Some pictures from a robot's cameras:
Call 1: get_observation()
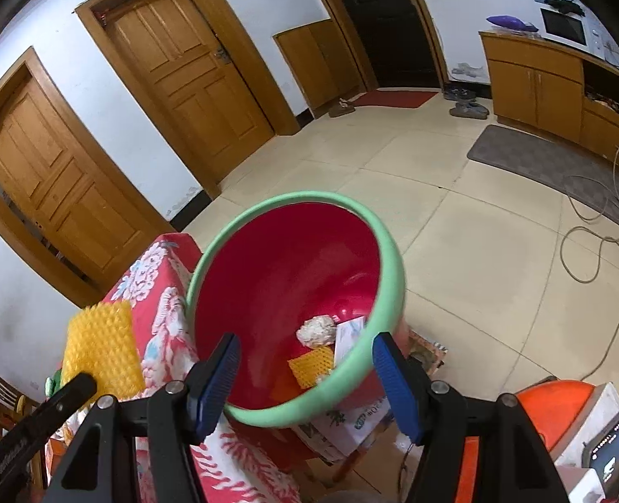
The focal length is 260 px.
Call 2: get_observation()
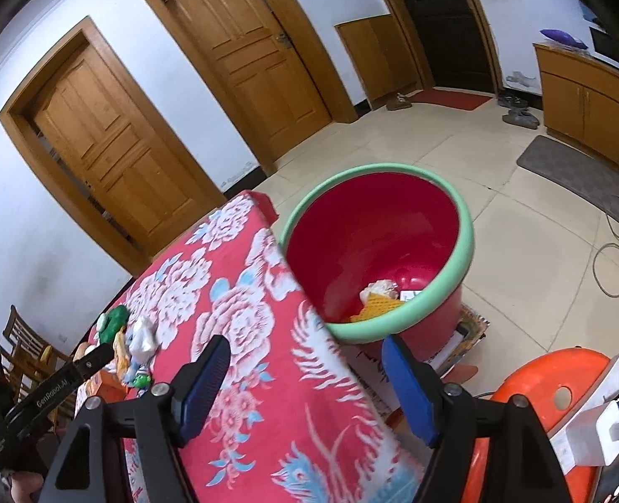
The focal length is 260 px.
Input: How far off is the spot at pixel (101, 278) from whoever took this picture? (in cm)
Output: 156.4 cm.
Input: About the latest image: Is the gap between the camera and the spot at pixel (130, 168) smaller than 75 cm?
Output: No.
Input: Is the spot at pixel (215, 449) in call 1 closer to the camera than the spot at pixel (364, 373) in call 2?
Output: Yes.
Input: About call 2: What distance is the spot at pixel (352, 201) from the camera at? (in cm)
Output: 38.2 cm.
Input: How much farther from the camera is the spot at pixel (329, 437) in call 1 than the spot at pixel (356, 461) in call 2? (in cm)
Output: 20.6 cm.
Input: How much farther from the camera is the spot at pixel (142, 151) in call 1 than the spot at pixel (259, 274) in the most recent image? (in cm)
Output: 107.1 cm.
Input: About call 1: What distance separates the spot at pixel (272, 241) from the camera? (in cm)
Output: 33.4 cm.
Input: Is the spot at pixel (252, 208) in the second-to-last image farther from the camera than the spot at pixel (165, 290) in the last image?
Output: No.
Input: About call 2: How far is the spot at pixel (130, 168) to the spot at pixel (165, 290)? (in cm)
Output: 184.0 cm.
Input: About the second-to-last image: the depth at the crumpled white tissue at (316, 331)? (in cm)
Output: 41.0 cm.
